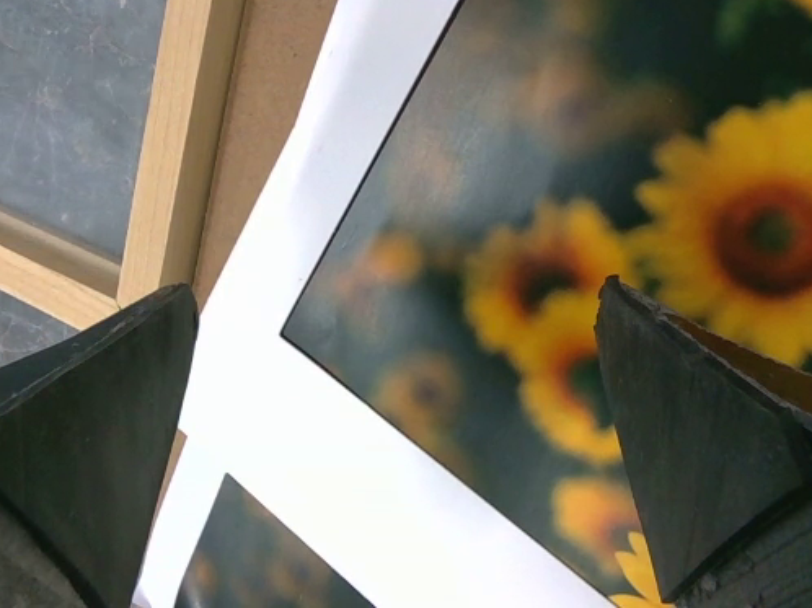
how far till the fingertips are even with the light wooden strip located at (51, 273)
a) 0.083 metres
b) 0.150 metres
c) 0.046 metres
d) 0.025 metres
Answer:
c)
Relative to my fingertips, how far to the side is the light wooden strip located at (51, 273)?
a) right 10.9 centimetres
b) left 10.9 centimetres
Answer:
b)
